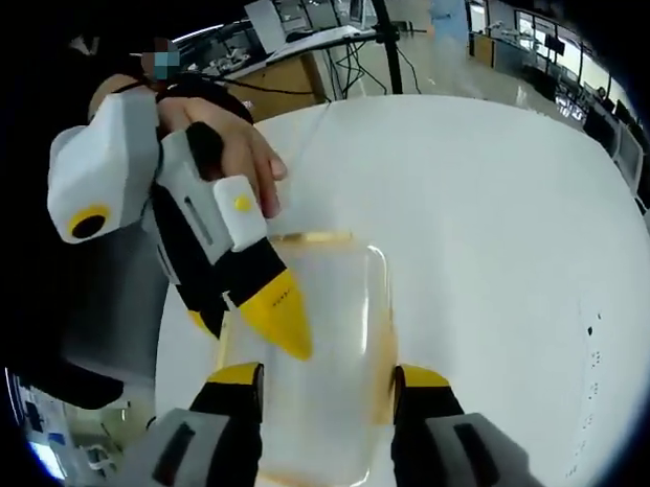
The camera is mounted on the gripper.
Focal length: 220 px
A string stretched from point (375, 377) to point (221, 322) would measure 13 centimeters.
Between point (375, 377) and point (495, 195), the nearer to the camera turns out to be point (375, 377).
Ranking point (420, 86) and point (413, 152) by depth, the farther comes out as point (420, 86).
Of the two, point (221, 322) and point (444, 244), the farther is point (444, 244).
